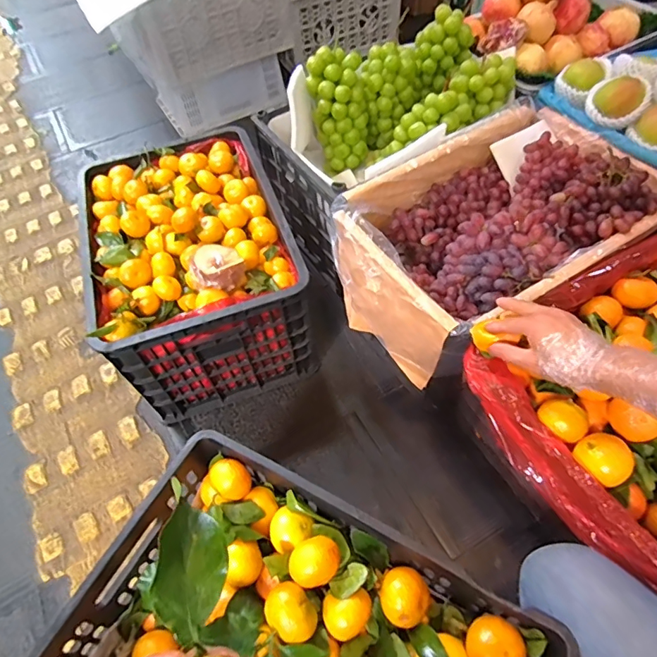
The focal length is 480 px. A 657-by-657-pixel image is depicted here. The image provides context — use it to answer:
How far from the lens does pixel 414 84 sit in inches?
40.31

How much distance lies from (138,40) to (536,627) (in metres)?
1.49

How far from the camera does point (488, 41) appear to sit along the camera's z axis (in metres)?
0.98

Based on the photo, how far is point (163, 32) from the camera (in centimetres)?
120.8

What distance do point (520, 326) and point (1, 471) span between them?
0.92 meters

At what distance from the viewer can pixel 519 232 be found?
75.3 cm

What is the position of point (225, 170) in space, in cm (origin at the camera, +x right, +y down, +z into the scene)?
(-20.2, -30.9, 93.2)

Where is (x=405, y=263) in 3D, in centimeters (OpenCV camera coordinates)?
(14.6, -12.3, 89.8)

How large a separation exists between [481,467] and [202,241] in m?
0.61

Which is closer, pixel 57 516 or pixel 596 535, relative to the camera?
pixel 596 535

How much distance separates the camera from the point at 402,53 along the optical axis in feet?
3.10

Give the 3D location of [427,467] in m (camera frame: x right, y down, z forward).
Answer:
(0.169, 0.237, 0.813)

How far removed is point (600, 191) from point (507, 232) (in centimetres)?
14.8

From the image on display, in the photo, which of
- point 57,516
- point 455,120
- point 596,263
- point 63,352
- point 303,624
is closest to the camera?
point 303,624

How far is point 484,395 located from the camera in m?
0.61

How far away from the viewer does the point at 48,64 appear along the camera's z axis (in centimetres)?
173.3

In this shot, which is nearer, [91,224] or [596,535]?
[596,535]

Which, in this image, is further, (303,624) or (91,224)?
(91,224)

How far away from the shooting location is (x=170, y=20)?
1.20 meters

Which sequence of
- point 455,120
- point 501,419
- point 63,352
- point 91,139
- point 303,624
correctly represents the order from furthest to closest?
point 91,139 > point 63,352 > point 455,120 > point 501,419 > point 303,624

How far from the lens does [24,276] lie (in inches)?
44.47

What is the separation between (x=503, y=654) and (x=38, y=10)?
2649 millimetres

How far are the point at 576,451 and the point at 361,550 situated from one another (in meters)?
0.28
